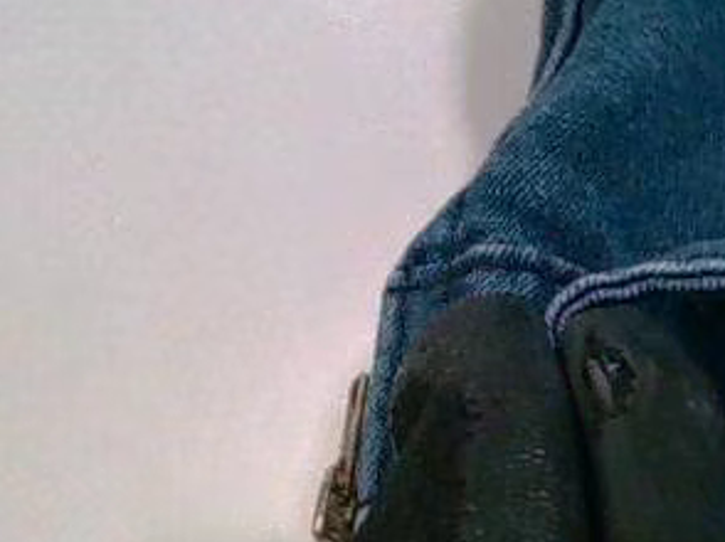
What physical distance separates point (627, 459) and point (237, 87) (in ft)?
0.702

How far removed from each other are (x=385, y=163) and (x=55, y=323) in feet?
0.299

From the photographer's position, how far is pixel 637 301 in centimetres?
9.4

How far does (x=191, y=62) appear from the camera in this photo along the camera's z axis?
0.283 meters

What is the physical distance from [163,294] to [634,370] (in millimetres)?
175

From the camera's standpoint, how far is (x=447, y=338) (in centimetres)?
8.1

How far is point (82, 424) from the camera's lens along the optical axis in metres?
0.225

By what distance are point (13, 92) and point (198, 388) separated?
0.154m

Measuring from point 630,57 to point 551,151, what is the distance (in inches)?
0.65

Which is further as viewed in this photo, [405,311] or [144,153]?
[144,153]

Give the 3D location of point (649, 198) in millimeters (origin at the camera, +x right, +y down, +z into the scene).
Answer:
(35, -9, 119)

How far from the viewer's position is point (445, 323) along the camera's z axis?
0.085 metres

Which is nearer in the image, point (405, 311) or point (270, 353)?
point (405, 311)

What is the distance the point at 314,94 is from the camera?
249 millimetres

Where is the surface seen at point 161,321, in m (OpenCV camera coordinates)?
(-0.045, 0.012, 0.231)

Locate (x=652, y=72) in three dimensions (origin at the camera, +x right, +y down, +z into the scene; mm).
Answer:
(36, -25, 121)

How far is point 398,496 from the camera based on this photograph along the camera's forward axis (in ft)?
0.219

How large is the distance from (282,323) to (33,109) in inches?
5.59

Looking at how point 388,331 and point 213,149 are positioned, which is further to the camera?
point 213,149

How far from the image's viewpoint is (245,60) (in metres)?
0.271

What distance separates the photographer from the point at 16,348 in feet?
0.826
